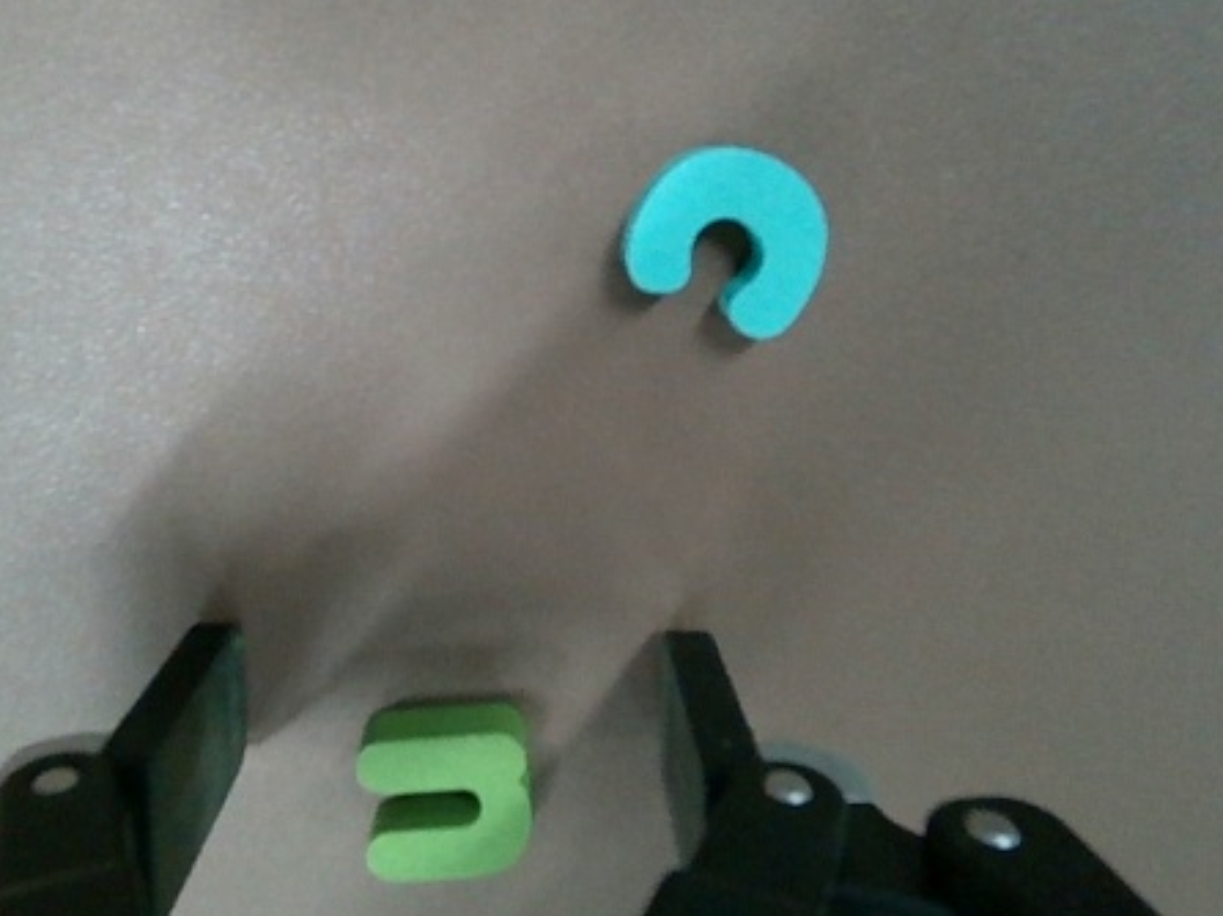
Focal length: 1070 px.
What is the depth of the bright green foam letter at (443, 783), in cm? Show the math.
Real size ~ 2.6 cm
Edge pixels: (437, 699), (450, 880)
Size in the image = sqrt((450 - 437)**2 + (880 - 699)**2) = 181 px
Depth = focal length * real size / size in the image = 1070 * 2.6 / 181 = 15.4 cm
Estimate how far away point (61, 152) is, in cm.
13.6
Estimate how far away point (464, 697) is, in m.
0.153
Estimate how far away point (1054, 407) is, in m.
0.147
